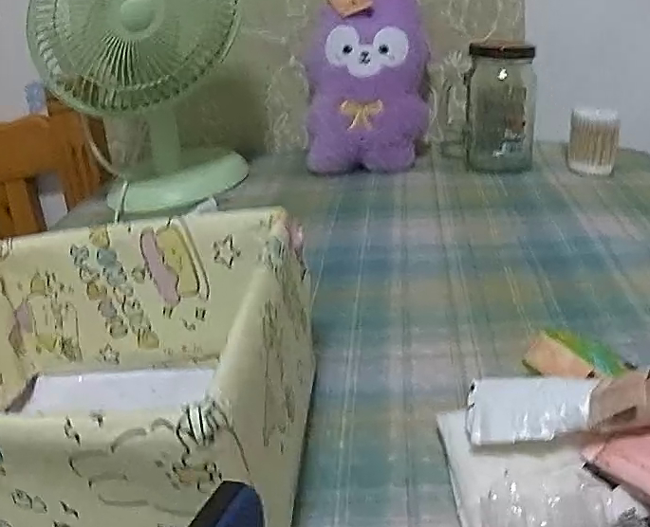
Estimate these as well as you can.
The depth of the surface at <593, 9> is 25 inches.
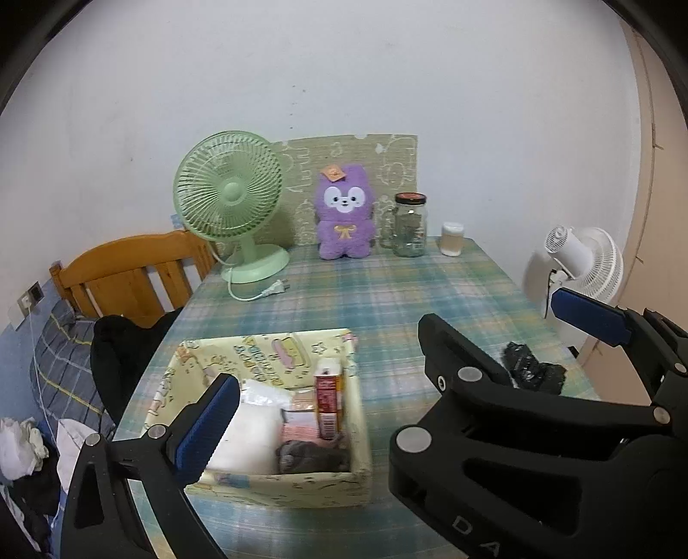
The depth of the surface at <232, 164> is 16 inches.
